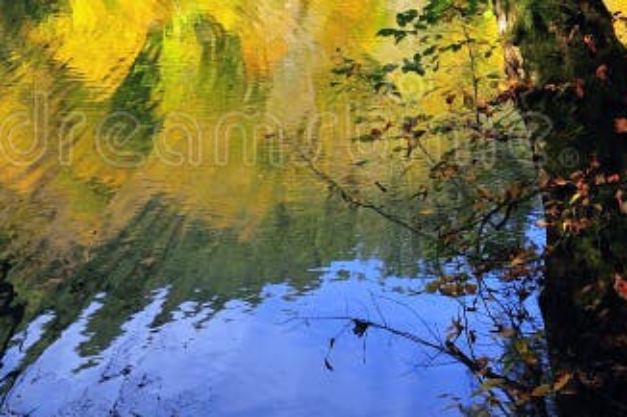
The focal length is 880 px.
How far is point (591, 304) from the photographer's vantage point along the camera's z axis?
173 inches

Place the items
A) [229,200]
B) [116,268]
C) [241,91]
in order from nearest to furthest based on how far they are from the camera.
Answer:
1. [116,268]
2. [229,200]
3. [241,91]

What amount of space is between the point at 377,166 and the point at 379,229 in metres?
1.57

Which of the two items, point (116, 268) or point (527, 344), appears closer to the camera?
point (527, 344)

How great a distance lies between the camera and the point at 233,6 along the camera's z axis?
67.0 feet

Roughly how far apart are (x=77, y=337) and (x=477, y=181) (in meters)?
4.74

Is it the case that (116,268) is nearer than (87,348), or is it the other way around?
(87,348)

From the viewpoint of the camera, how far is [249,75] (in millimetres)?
14280

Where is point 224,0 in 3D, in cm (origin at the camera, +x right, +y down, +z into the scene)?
(-222, -515, 2127)

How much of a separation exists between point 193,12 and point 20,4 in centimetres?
410

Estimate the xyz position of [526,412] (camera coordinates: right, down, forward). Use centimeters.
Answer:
(131, 124, 566)

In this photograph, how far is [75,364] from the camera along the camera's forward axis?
6.43m

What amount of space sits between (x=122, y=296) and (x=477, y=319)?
9.48 feet

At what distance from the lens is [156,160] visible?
34.2 feet

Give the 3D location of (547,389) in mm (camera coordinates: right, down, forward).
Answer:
(1143, 872, 4485)

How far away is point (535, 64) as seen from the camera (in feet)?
14.4

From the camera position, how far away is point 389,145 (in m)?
10.7

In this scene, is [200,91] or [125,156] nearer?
[125,156]

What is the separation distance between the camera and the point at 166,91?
13.3 meters

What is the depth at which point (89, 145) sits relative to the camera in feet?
35.4

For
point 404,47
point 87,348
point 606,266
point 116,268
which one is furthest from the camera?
point 404,47

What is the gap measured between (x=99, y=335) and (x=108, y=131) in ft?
16.6

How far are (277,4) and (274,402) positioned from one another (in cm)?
1578
